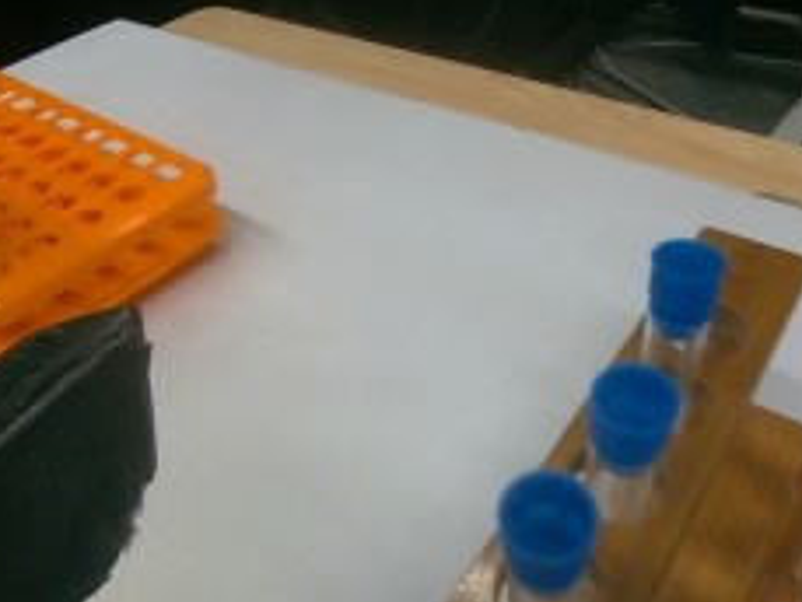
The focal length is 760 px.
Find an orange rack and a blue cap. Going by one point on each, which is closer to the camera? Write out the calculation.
Orange rack: at (92, 201), depth ≈ 34.8 cm
Blue cap: at (548, 505), depth ≈ 12.8 cm
Comparison: 12.8 < 34.8
Closer to the camera: blue cap
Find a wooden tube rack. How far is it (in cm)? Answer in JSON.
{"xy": [702, 586], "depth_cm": 22.6}
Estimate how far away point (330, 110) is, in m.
0.500
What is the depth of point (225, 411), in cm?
31.0
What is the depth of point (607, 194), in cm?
40.9
